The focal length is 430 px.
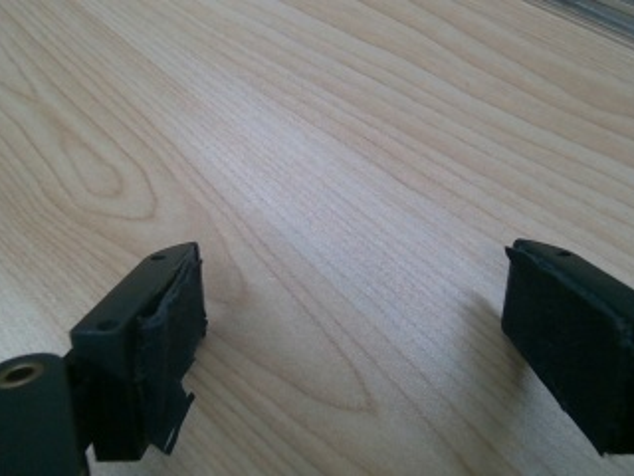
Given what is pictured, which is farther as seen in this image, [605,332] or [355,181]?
[355,181]

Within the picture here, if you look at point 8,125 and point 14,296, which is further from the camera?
point 8,125

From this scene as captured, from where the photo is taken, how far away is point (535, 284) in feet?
0.260

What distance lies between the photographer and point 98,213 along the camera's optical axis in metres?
0.120

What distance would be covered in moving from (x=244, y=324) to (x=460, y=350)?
5.2 centimetres

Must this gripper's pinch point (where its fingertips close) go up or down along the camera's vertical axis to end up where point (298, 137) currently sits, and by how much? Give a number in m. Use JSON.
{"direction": "up", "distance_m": 0.038}

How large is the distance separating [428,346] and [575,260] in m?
0.039

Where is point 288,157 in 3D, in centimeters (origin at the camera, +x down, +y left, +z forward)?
(-2.4, 0.9, 13.0)

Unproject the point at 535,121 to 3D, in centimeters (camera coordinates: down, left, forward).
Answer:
(-3.7, -7.0, 13.7)

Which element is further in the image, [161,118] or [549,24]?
[549,24]

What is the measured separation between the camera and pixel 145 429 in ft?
0.210

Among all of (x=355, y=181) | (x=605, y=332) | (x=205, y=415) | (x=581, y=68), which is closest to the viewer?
(x=605, y=332)

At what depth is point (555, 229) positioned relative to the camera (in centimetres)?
11.8

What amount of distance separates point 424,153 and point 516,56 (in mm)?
59

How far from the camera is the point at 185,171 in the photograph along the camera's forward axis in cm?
12.8

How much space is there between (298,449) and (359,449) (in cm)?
1.3

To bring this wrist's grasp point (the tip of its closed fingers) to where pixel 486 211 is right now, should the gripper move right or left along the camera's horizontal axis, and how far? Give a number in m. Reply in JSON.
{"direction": "right", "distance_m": 0.038}

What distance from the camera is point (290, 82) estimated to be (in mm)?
146

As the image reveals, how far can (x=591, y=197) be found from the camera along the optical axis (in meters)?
0.123

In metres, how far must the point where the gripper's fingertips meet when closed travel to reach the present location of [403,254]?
0.014

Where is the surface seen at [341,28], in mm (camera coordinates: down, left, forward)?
(-78, -9, 161)

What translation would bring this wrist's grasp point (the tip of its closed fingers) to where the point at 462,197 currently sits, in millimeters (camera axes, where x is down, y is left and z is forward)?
(-18, -32, 10)

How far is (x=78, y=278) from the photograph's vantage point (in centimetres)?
11.0

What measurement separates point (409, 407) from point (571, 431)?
0.036m

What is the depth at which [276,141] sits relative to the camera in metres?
0.133

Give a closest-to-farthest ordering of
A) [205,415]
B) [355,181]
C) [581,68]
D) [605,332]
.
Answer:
[605,332] → [205,415] → [355,181] → [581,68]

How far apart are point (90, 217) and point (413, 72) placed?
4.45 inches
